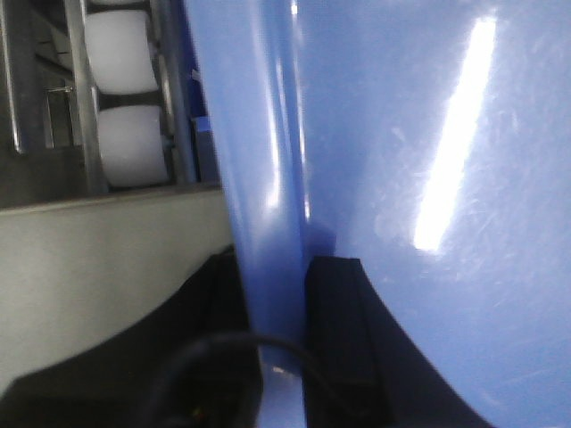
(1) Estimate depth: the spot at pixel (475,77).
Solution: 12.3 cm
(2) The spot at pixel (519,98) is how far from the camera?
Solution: 12.5 cm
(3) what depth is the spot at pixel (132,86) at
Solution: 19.1 cm
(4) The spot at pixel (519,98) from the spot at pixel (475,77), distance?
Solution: 1.4 cm
